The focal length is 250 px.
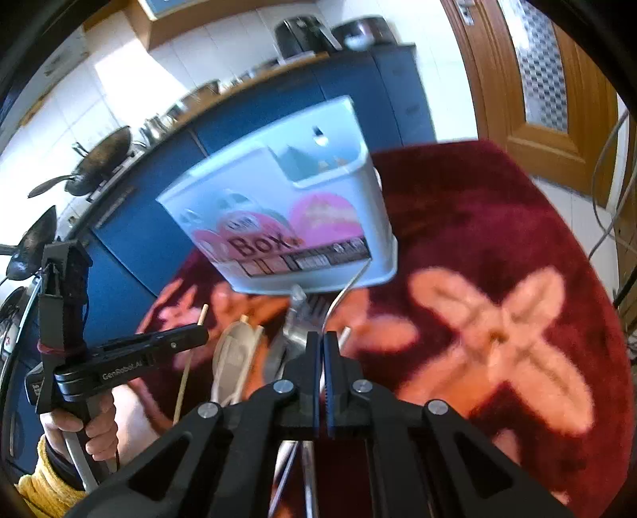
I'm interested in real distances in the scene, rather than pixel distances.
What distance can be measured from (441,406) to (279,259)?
0.170 meters

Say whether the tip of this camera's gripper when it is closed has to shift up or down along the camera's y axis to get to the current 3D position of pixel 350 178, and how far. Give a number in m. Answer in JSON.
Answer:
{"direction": "up", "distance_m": 0.098}

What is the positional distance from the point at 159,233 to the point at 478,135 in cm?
157.5

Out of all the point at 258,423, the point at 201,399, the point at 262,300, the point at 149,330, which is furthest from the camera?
the point at 149,330

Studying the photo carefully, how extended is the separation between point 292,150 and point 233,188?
6.7 cm

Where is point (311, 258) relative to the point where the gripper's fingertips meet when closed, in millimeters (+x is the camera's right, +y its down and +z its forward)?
(-7, -52, 69)

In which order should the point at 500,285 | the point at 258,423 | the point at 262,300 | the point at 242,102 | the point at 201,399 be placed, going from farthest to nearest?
the point at 242,102 > the point at 262,300 > the point at 201,399 > the point at 500,285 > the point at 258,423

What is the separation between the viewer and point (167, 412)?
7.29 inches

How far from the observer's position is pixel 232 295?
0.272 meters

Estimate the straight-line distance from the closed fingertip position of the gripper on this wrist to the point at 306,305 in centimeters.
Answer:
8.2

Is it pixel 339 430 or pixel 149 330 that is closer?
pixel 339 430

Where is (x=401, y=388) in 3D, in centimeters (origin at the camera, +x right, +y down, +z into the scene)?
(5.0, 6.9, 13.4)

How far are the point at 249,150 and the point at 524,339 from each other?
0.216m

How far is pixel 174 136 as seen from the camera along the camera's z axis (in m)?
0.485

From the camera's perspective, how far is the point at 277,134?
0.595 ft

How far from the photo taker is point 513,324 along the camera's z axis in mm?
128

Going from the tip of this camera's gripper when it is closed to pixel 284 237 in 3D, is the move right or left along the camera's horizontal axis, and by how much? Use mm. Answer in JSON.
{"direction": "left", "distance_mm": 28}

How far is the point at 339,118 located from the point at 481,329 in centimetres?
18.4

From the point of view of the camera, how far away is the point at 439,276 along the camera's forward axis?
18.4 centimetres

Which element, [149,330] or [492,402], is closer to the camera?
[492,402]

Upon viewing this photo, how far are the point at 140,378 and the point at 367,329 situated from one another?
0.936 ft

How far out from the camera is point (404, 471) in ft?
0.139

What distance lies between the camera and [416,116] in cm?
105.3

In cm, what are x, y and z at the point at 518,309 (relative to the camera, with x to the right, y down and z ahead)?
(14.6, 2.3, 13.3)

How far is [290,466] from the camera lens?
0.401 feet

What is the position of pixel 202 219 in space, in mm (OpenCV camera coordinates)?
(-102, -50, 191)

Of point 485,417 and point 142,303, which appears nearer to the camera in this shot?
point 485,417
